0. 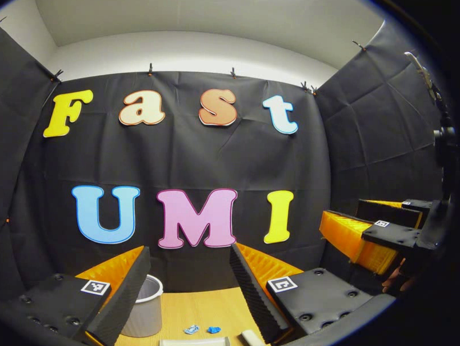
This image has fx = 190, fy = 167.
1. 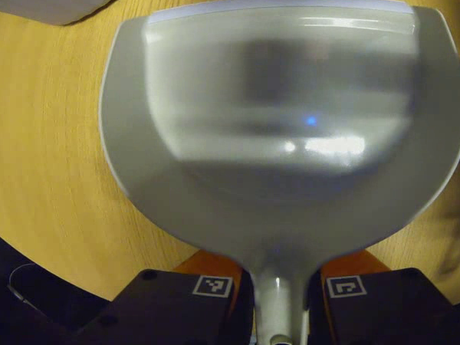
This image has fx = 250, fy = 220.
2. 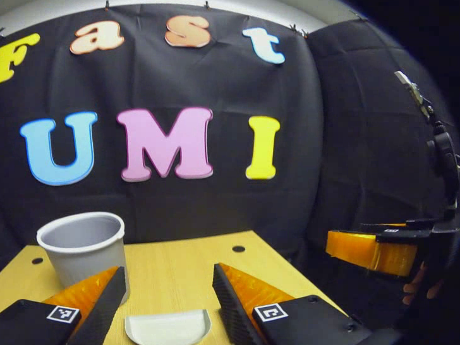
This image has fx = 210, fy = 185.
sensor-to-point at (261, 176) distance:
581 mm
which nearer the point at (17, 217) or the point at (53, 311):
the point at (53, 311)
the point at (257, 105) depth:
532 mm
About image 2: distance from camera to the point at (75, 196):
390 mm
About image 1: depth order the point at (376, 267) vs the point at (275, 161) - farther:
the point at (275, 161)
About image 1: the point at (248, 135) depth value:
122 mm
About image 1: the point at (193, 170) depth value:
135 mm
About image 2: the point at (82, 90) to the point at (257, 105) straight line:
453 mm
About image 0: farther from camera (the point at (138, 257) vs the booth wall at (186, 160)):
the booth wall at (186, 160)
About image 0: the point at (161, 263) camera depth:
658 mm
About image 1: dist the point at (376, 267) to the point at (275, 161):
77 mm
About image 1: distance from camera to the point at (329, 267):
88 mm
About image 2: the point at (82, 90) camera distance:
345 mm
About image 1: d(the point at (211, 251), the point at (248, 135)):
67 mm
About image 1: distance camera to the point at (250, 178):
129 mm
